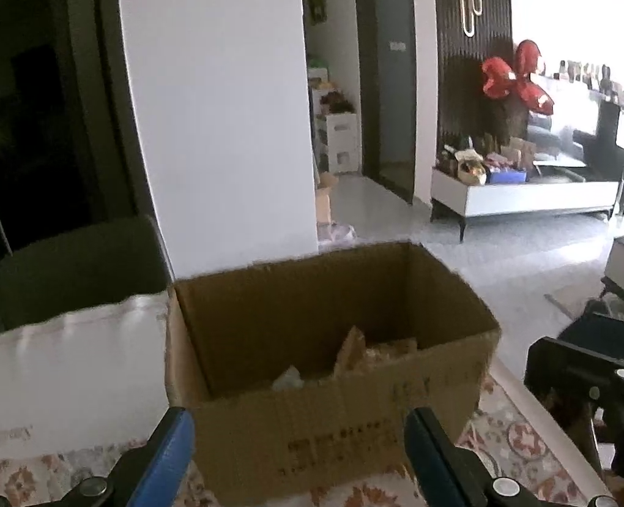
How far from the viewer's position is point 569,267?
2028mm

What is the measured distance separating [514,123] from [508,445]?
2541 mm

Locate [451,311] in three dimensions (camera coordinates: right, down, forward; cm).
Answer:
(12.1, 4.7, 30.6)

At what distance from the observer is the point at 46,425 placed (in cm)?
33.7

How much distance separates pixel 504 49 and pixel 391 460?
2.76 metres

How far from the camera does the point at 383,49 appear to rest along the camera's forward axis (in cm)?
283.3

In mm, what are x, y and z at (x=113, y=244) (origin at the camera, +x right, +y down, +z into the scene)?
(-346, -26, 597)

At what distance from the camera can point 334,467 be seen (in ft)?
0.86

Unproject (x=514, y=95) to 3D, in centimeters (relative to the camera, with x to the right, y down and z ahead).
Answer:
(134.3, -111.8, 212.0)

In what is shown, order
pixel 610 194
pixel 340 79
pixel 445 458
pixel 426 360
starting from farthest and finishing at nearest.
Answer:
pixel 340 79 > pixel 610 194 > pixel 426 360 > pixel 445 458

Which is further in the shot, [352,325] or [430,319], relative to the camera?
[352,325]

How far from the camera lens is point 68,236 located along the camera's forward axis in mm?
586

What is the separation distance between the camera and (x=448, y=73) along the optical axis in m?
2.13

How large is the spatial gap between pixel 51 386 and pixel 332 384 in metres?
0.42

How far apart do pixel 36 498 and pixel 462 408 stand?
431mm

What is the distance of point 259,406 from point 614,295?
6.867 feet

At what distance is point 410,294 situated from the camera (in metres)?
0.37

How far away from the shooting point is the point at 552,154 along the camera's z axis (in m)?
2.56

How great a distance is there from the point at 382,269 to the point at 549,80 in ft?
9.51

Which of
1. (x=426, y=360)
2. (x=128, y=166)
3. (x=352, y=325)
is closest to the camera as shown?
(x=426, y=360)

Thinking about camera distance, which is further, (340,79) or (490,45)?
(340,79)

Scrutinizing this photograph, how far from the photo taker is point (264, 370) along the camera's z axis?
0.38 metres

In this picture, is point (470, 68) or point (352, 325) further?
point (470, 68)
